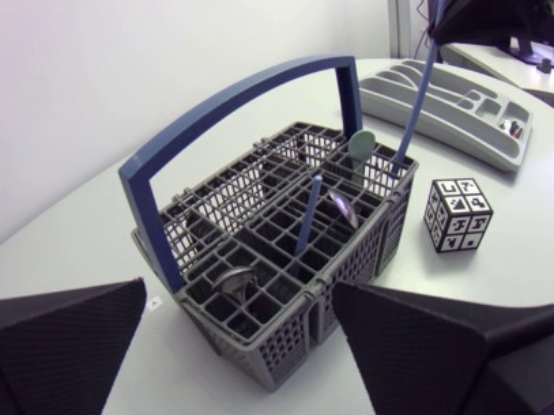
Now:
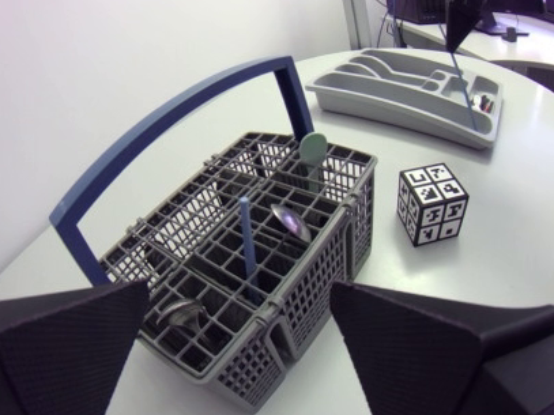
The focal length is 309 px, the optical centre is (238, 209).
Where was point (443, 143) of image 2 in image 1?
[471, 160]
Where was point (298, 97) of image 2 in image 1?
[354, 95]
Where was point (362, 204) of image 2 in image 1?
[398, 204]
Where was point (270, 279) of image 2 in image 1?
[317, 258]
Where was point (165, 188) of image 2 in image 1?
[200, 166]
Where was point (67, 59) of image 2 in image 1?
[115, 28]
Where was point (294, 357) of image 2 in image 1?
[318, 340]
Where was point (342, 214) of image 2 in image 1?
[385, 209]
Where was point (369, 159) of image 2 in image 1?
[412, 163]
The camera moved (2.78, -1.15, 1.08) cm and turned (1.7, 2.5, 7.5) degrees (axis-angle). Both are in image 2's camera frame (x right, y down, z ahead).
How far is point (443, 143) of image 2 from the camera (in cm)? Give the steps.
Same point in image 1: (471, 160)
Lens distortion: too large to triangulate
Estimated depth ~ 40.4 cm
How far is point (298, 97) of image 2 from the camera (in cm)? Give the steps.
Same point in image 1: (354, 95)
Lens distortion: too large to triangulate
Estimated depth ~ 24.3 cm
